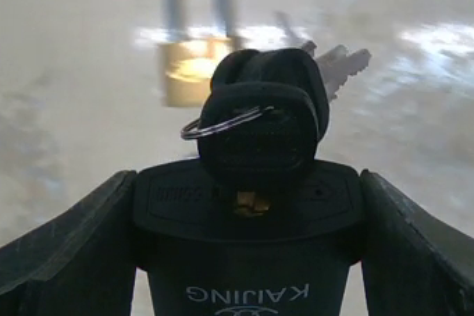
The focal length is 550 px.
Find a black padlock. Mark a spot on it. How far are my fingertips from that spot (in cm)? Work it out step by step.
Where the fingertips would meet: at (251, 184), depth ≈ 14.9 cm
Black padlock: at (241, 266), depth ≈ 12.1 cm
Forward = object depth - fingertip depth = 12.1 - 14.9 = -2.8 cm
Right of the fingertips ≈ -0.2 cm
Down from the fingertips ≈ 1.5 cm
Total distance = sqrt(forward^2 + right^2 + down^2) = sqrt((-2.8)^2 + (-0.2)^2 + 1.5^2) = 3.2 cm
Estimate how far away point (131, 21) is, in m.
0.414
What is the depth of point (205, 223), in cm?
12.3
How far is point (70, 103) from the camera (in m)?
0.446
